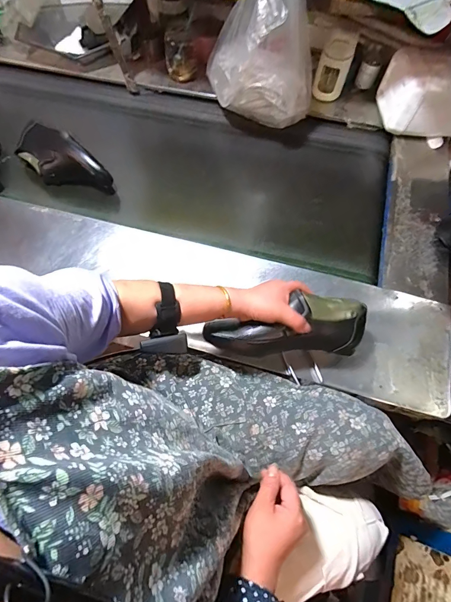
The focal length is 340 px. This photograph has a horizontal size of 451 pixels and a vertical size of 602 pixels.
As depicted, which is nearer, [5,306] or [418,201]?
[5,306]

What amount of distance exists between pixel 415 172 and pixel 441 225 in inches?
7.78

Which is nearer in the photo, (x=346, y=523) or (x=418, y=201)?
(x=346, y=523)

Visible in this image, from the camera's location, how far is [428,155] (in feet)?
3.01

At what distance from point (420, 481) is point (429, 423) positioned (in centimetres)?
25.2

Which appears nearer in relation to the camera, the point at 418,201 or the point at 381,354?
the point at 381,354

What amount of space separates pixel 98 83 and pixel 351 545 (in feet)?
4.17

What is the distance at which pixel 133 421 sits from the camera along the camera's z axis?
292 mm

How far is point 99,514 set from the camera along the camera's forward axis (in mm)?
197

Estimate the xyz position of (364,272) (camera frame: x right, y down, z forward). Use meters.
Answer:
(0.289, -0.056, 0.739)

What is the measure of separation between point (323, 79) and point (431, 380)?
2.655 ft

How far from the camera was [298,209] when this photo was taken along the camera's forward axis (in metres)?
0.82

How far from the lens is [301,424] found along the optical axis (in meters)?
0.53

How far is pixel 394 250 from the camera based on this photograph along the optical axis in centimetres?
75.1

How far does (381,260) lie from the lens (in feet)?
2.40

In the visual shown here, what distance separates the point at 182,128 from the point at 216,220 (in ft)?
0.91

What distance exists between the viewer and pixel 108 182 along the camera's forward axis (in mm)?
806

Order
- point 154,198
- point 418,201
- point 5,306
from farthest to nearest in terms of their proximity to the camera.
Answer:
point 154,198 > point 418,201 > point 5,306

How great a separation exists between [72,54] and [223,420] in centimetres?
111.6

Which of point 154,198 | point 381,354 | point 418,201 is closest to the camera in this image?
point 381,354

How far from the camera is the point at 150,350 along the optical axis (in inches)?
19.51

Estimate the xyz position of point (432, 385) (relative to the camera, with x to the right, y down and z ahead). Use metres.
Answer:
(0.365, 0.154, 0.617)

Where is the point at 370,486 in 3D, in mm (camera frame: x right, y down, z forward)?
(462, 601, 1083)
